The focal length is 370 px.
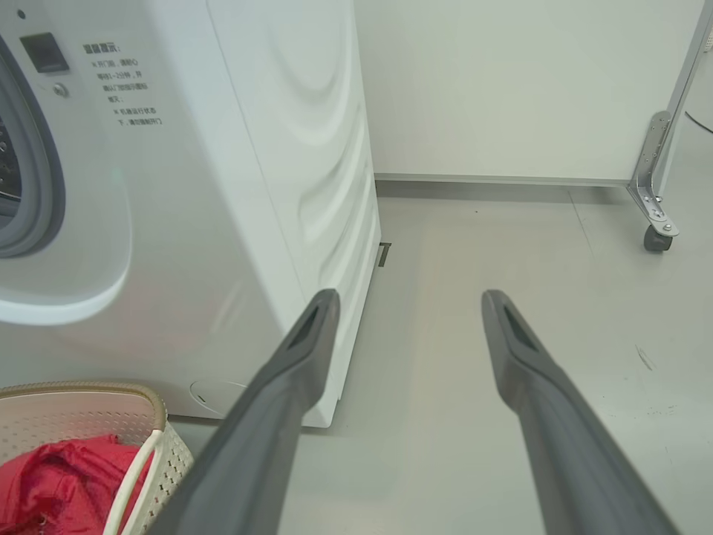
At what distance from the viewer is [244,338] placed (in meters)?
0.364

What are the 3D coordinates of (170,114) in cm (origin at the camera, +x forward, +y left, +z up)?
(23.0, 10.9, 8.9)

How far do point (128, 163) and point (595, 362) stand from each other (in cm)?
62.1

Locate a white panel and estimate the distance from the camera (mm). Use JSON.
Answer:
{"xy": [529, 90], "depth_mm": 719}

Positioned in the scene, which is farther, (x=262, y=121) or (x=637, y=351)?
(x=637, y=351)

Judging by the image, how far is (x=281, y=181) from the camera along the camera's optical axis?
0.341 meters

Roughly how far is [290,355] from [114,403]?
47.8 centimetres

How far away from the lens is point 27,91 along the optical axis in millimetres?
264

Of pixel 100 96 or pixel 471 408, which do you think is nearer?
pixel 100 96

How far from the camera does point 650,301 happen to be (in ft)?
1.965

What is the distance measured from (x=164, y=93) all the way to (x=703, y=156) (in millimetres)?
1390

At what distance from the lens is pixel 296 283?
0.374 meters

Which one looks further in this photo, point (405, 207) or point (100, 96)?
point (405, 207)

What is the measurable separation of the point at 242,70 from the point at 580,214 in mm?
813

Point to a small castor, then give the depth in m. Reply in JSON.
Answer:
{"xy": [656, 238], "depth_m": 0.665}

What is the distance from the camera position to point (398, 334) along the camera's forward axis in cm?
62.9

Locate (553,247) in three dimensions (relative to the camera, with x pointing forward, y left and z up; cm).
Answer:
(74.4, -41.5, 4.4)

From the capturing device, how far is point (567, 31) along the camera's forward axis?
2.116 ft

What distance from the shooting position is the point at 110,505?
0.368m
